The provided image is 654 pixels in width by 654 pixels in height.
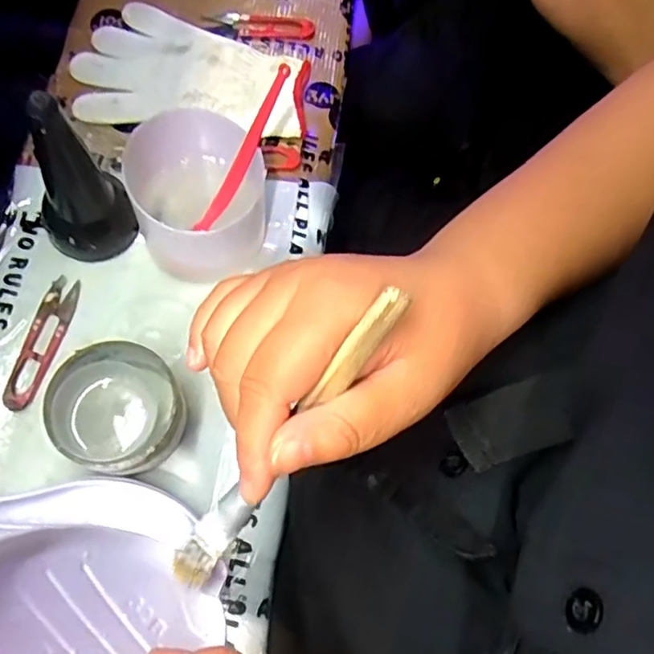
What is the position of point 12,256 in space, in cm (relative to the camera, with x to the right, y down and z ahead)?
(-24.2, -5.4, 47.3)

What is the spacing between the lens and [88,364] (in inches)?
15.67

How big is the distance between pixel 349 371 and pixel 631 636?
0.113 metres

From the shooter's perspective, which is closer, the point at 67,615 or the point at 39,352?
the point at 67,615

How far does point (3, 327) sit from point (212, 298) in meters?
0.262

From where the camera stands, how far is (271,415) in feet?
0.703

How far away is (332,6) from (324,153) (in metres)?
0.173

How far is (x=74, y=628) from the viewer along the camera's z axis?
210 mm

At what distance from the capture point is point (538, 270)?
0.269 meters

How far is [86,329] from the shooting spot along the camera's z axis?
0.463 meters

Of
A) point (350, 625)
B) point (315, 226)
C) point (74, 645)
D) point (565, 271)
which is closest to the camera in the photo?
point (74, 645)

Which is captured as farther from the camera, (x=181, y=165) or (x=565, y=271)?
(x=181, y=165)

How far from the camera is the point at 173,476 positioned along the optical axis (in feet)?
1.429

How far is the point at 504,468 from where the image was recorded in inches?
9.80

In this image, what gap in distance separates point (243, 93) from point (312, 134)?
0.233ft

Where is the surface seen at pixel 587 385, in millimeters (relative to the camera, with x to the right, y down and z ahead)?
(96, 22, 227)

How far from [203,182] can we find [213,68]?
0.134 metres

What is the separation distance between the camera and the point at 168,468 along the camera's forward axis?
0.436 meters

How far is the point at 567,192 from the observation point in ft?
0.923

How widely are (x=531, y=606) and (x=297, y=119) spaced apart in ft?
1.458

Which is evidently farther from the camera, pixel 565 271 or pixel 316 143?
pixel 316 143

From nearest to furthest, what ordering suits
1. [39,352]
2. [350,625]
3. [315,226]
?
[350,625] < [39,352] < [315,226]

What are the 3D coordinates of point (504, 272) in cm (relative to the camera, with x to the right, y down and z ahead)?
(7.6, -2.3, 26.1)
